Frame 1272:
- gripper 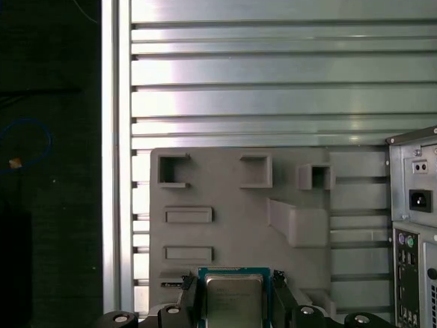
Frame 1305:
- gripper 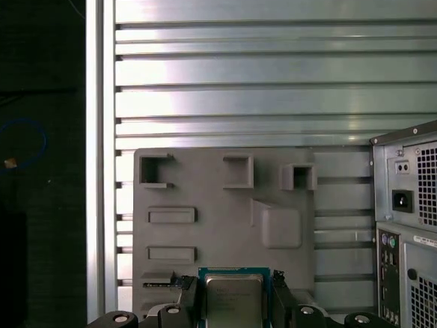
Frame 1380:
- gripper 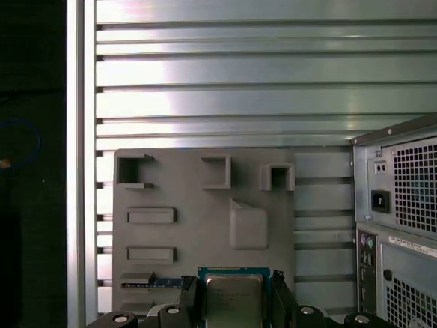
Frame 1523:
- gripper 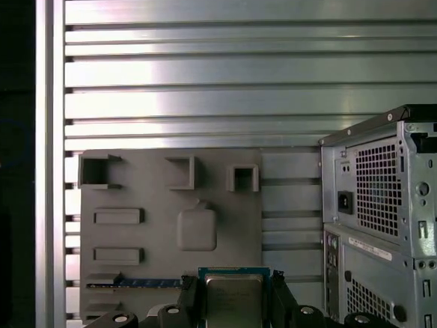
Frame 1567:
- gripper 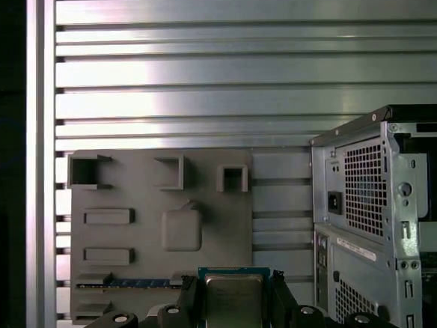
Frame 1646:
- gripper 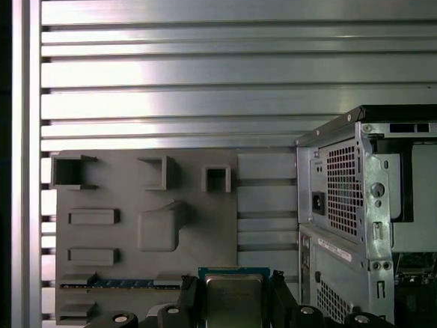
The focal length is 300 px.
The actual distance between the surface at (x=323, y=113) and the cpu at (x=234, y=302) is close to 28.8 centimetres.
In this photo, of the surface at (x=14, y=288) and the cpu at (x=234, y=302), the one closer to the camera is the cpu at (x=234, y=302).
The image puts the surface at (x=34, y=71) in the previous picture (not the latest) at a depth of 37.0 centimetres.
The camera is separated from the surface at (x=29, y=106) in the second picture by 122.7 centimetres.
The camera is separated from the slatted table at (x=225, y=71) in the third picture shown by 37.4 centimetres.
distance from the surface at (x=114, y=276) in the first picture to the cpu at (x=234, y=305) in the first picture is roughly 25.8 centimetres
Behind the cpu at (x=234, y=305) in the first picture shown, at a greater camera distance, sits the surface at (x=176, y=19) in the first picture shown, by 23.2 centimetres.
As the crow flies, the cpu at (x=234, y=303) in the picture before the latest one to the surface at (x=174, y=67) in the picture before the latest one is 30.3 centimetres.
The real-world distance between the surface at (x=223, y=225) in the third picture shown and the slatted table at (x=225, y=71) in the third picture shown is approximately 19.0 centimetres.
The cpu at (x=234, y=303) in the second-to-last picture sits 14.8 centimetres from the camera.
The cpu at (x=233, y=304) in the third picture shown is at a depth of 14.9 centimetres.
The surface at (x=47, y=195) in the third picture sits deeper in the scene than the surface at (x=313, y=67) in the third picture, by 82.8 centimetres.
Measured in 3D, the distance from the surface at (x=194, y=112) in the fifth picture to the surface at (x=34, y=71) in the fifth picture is 20.8 centimetres.
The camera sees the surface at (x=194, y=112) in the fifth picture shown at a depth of 37.0 centimetres.
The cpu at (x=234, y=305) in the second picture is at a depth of 14.8 centimetres.
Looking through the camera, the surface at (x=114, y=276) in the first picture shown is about 35.6 centimetres away.
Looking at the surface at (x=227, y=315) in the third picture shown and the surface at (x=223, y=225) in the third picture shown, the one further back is the surface at (x=223, y=225) in the third picture shown.
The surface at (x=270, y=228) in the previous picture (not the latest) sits 36.2 centimetres from the camera.
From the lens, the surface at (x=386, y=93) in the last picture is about 37.1 centimetres away.
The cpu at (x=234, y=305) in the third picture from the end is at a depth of 14.2 centimetres.
